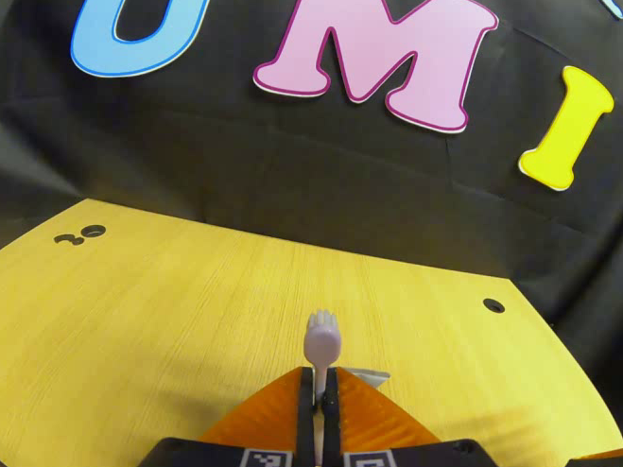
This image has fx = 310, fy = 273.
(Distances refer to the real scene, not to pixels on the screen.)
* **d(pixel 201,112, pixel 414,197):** 41 centimeters
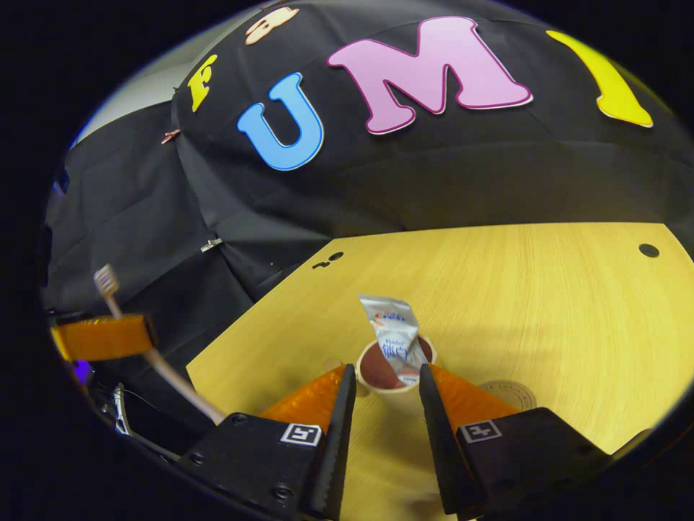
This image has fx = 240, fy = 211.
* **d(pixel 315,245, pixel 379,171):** 43 centimeters
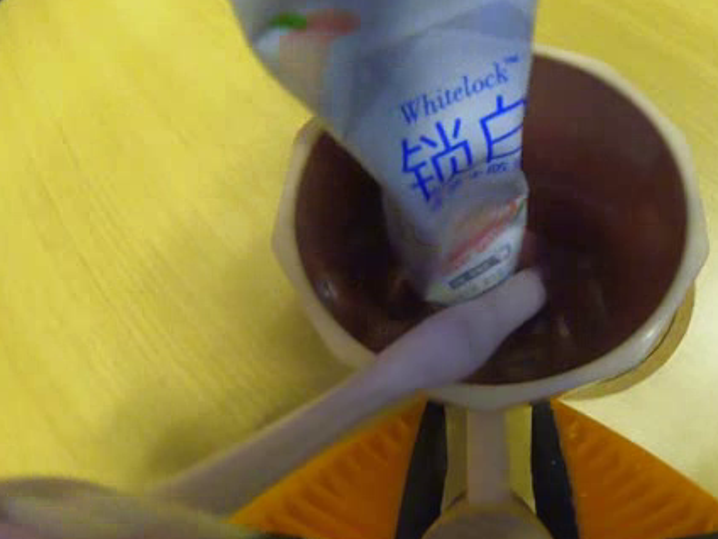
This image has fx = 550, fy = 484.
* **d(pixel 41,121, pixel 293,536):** 31 centimeters
